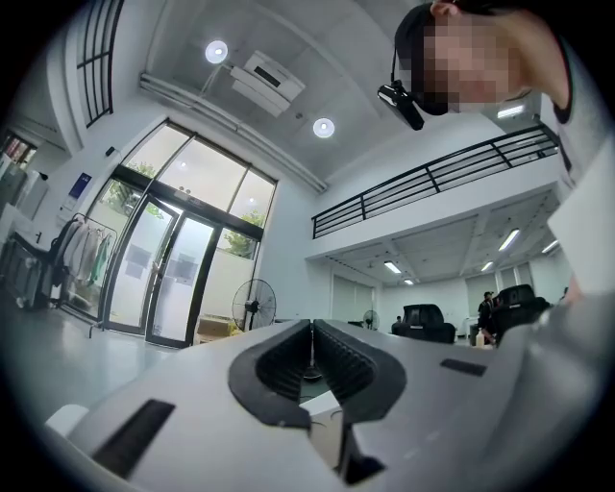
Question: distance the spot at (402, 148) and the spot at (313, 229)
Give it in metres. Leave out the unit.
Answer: 3.21

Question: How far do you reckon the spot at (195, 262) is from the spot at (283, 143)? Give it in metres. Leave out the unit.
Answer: 4.28

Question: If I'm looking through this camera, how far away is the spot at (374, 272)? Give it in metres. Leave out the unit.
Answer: 5.21

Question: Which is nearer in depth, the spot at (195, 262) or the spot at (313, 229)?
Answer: spot at (195, 262)

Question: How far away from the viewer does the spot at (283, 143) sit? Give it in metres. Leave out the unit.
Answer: 4.09

